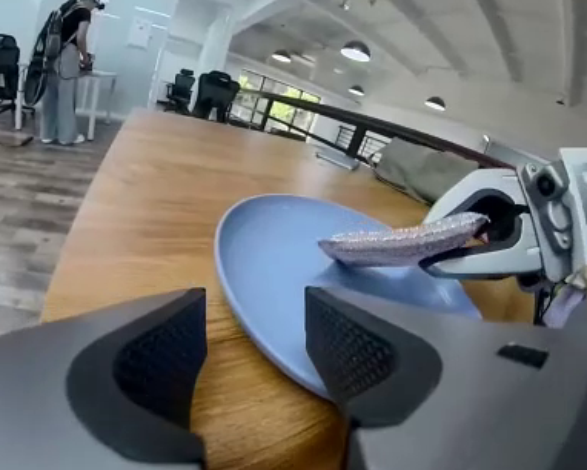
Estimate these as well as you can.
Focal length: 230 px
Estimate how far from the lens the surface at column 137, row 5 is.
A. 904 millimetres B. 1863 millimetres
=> B
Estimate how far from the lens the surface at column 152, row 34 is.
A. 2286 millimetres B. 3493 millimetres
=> A
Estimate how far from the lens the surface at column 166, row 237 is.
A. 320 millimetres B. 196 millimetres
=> B
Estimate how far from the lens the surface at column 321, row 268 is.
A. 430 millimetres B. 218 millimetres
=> B
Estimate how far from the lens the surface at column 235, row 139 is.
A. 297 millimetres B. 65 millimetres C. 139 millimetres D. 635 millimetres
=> D
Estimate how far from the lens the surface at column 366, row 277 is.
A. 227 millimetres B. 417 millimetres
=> A
